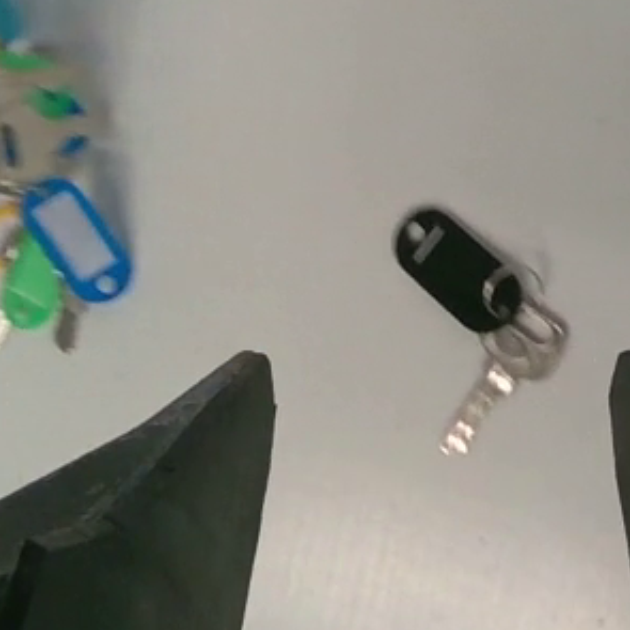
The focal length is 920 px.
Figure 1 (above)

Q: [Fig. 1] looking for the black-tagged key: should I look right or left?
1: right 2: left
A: 1
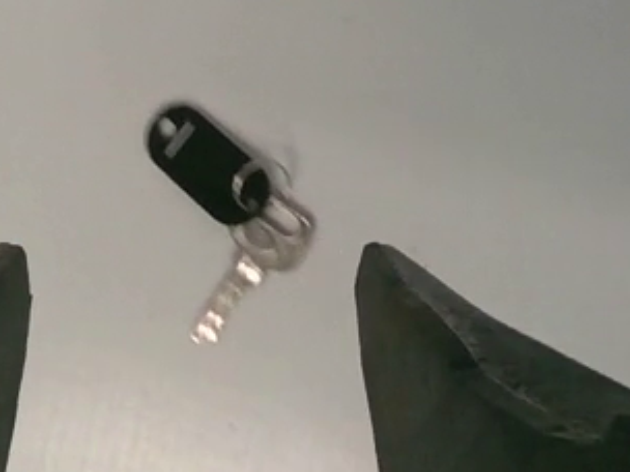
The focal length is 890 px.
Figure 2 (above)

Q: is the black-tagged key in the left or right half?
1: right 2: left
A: 2
